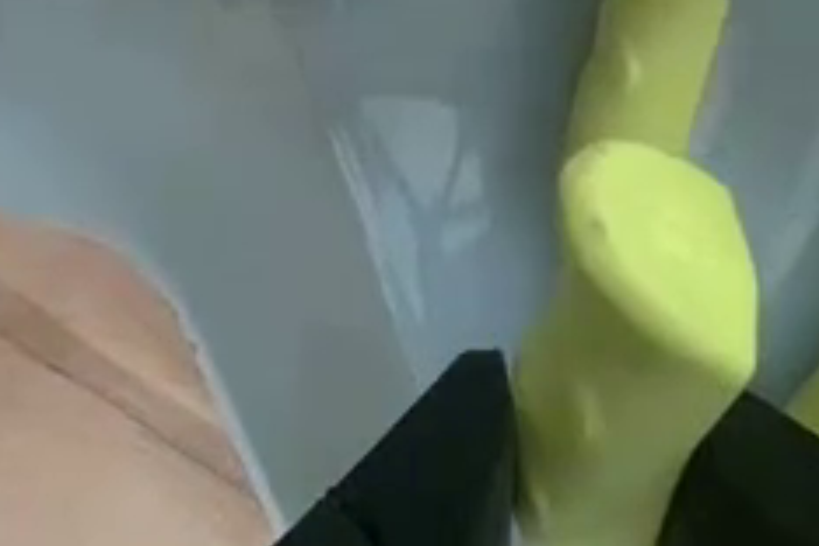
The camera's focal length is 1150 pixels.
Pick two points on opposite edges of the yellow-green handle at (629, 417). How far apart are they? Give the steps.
Physical size ≈ 1.5 cm
Endpoints: (514, 389), (701, 435)
Size in the image = √((701 - 514)² + (435 - 389)²) = 193 px
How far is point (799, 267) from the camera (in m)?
0.156
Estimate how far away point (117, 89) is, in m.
0.154
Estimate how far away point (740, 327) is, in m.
0.079
